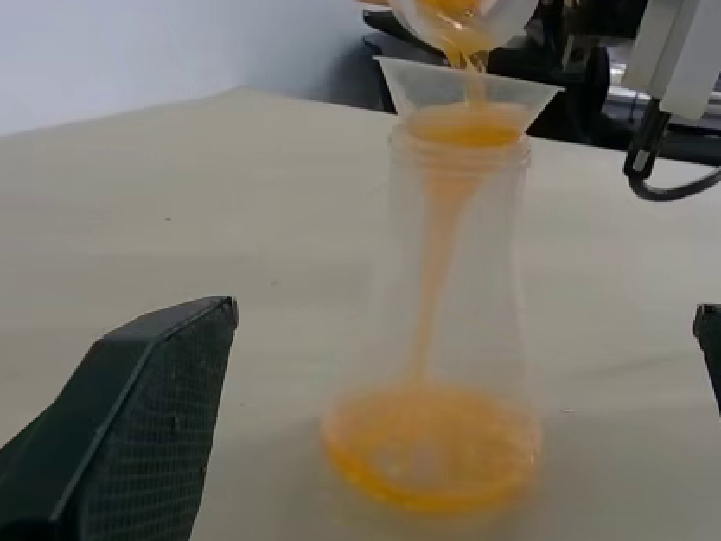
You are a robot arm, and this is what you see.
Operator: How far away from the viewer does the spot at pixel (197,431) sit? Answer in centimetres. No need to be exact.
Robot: 9 cm
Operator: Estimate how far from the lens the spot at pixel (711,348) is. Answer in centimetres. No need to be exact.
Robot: 9 cm
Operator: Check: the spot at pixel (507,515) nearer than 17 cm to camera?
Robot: No
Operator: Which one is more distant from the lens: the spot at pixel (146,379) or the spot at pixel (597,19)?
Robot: The spot at pixel (597,19)
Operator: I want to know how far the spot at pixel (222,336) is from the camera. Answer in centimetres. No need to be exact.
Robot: 10 cm
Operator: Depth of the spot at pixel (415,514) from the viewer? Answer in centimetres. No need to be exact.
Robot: 25 cm
